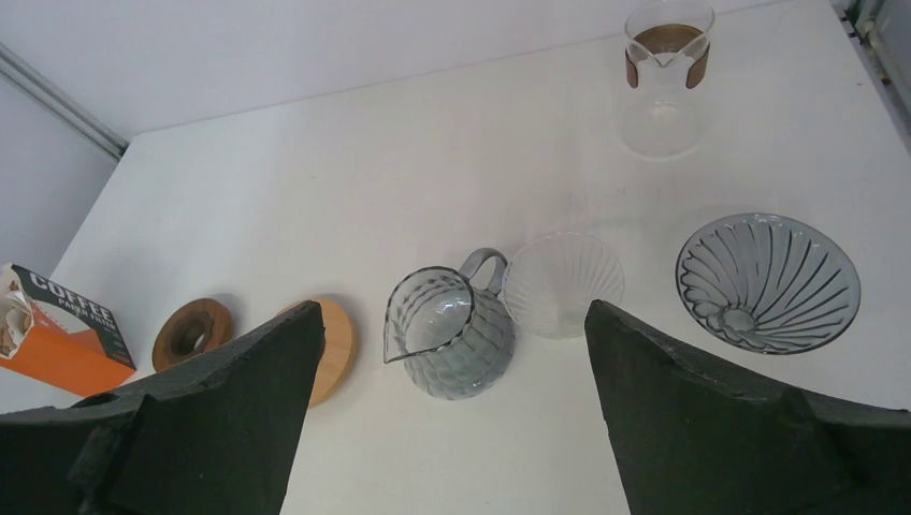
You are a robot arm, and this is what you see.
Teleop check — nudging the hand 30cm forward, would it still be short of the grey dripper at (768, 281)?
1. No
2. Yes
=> 1.
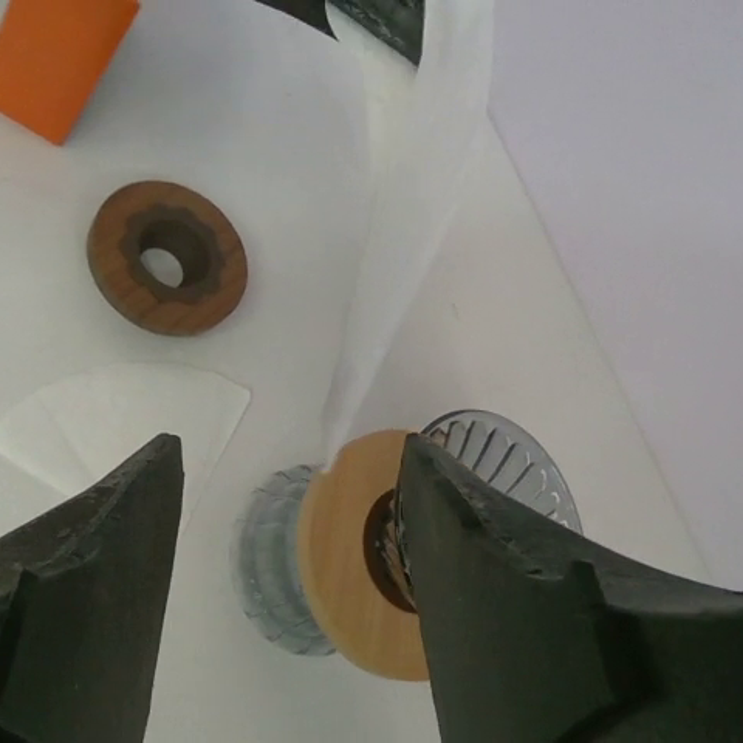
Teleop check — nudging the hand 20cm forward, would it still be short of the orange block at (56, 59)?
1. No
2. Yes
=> 2.
